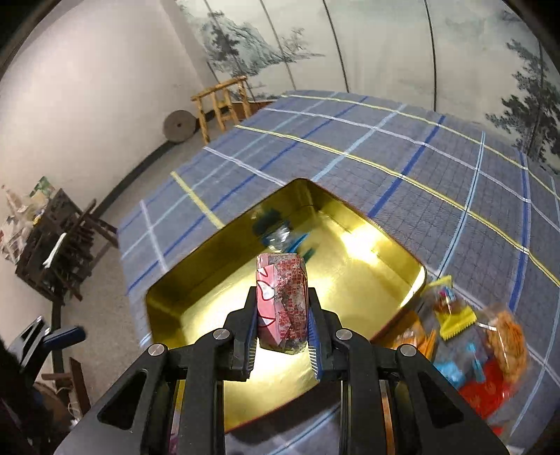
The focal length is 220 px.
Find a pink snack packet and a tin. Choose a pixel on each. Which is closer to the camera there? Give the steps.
Pink snack packet: pixel (282, 298), depth: about 10.1 cm
Tin: pixel (168, 301), depth: about 23.6 cm
Comparison: 10.1 < 23.6
Closer: pink snack packet
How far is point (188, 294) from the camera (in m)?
0.25
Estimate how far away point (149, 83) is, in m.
1.88
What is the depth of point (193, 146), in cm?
234.3
